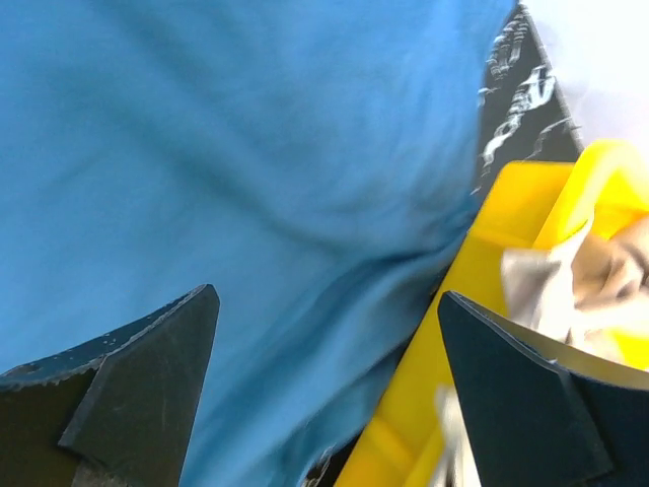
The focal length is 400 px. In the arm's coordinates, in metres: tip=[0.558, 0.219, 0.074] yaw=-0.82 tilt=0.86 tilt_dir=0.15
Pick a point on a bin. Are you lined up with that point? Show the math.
Bin: pixel (539, 202)
Where the gripper would land if lowered vertically: (260, 268)
Offset right in the image ≈ 0.123 m
Offset up in the image ≈ 0.030 m
Image right, in the arm's axes = (cos(yaw), sin(yaw)) = (cos(-0.82), sin(-0.82)) = (0.682, -0.731)
Image up, in the arm's axes = (-sin(yaw), cos(yaw)) = (0.731, 0.682)
Move = offset right × image right + offset up × image up = 0.123 × (0.682, -0.731) + 0.030 × (0.731, 0.682) = (0.106, -0.069) m
New position = tip + move = (0.558, 0.219) + (0.106, -0.069) = (0.664, 0.150) m
Length of the move = √(0.106² + (-0.069)²) = 0.126 m
Lined up (within 0.02 m)? 0.126 ≥ 0.02, so no
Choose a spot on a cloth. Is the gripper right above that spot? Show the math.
Cloth: pixel (274, 152)
Where the gripper would land if lowered vertically: (260, 268)
Offset right in the image ≈ 0.009 m
Offset up in the image ≈ 0.056 m
Image right, in the arm's axes = (cos(yaw), sin(yaw)) = (cos(-0.82), sin(-0.82)) = (0.682, -0.731)
Image up, in the arm's axes = (-sin(yaw), cos(yaw)) = (0.731, 0.682)
Move = offset right × image right + offset up × image up = 0.009 × (0.682, -0.731) + 0.056 × (0.731, 0.682) = (0.047, 0.032) m
New position = tip + move = (0.558, 0.219) + (0.047, 0.032) = (0.605, 0.251) m
Length of the move = √(0.047² + 0.032²) = 0.057 m
Lined up (within 0.02 m)? 0.057 ≥ 0.02, so no
